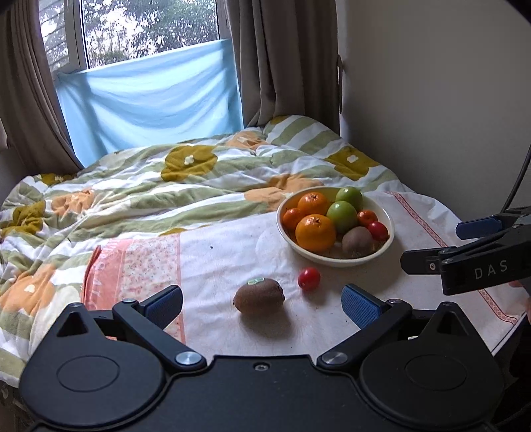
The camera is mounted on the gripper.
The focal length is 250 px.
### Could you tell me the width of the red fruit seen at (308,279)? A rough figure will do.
3 cm, roughly.

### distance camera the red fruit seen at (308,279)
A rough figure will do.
I'd estimate 32 cm.

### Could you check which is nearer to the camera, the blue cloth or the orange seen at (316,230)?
The orange, I think.

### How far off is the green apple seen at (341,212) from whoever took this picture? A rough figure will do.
The green apple seen at (341,212) sits about 38 cm away.

